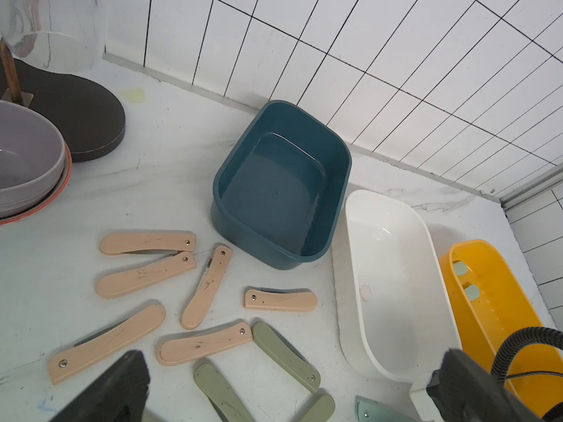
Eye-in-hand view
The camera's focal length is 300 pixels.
depth offset the spot at x=204, y=412 relative to the spot at x=70, y=71:
3 inches.
additional distance the spot at x=501, y=77 beyond the spot at x=15, y=265:
9 inches.
distance camera to the spot at x=290, y=61:
19 inches.
the spot at x=50, y=344 depth (from camera):
11 inches.
estimated depth of the spot at x=2, y=181:
11 inches.
